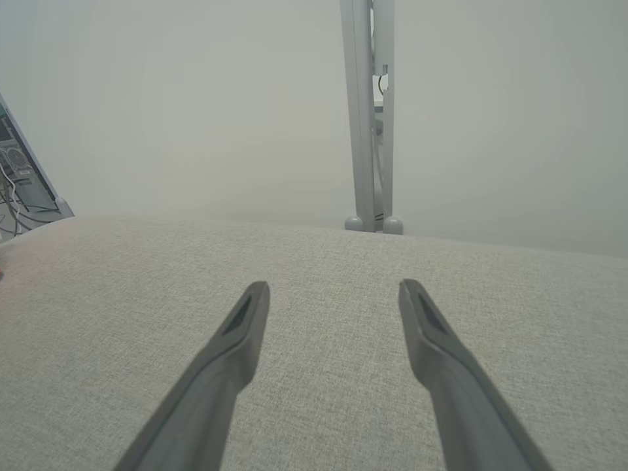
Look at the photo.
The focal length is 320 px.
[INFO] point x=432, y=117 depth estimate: 51.8 cm.
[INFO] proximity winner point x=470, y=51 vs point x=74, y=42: Point x=470, y=51.
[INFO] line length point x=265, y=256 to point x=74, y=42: 72.2 cm.
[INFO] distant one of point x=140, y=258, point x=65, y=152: Point x=65, y=152.
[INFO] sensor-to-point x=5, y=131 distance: 142.4 cm.
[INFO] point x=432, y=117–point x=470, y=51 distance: 9.9 cm.
